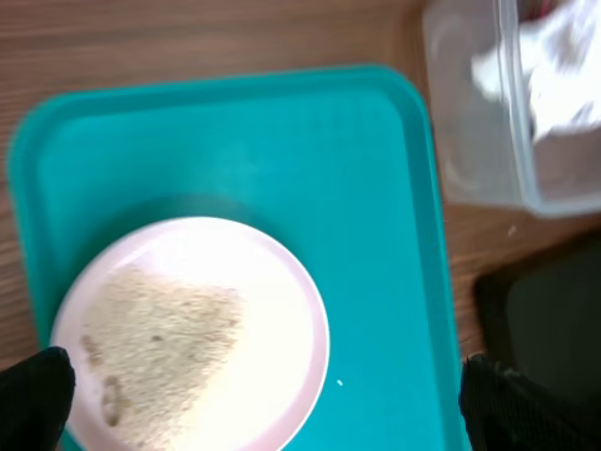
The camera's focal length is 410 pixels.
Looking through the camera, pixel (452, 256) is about 35.8 centimetres away.
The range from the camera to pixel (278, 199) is 30.6 centimetres.
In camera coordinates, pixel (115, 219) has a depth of 26.9 centimetres.
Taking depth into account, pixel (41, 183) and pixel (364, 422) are 30.2 centimetres apart.
